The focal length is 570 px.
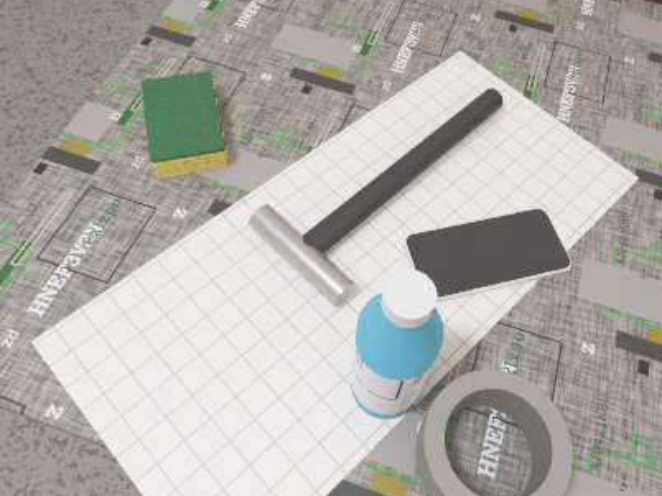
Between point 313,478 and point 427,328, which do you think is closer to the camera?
point 427,328

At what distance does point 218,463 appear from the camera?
0.431 m

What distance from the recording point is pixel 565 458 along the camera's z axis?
0.382m

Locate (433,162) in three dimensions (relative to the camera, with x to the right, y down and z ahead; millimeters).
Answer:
(103, -85, 557)

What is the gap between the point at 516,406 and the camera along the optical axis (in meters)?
0.421

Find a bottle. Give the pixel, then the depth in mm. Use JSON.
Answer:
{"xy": [396, 345], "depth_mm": 330}

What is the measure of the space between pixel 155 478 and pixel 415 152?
0.353 meters

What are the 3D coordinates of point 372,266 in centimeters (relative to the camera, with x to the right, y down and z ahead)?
(3.9, 1.6, 51.2)

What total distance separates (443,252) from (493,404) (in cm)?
14.0

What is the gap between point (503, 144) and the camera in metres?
0.584

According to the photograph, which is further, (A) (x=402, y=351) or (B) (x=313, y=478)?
(B) (x=313, y=478)

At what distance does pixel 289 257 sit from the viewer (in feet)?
1.623

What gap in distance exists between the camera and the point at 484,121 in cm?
60.0

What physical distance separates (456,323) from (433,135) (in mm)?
191

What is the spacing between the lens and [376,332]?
13.18 inches

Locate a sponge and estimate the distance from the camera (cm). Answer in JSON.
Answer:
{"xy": [183, 124], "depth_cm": 55.6}

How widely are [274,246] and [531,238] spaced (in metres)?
0.236

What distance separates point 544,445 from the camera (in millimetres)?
402

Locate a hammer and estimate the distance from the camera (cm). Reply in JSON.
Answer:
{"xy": [364, 203], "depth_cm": 51.7}
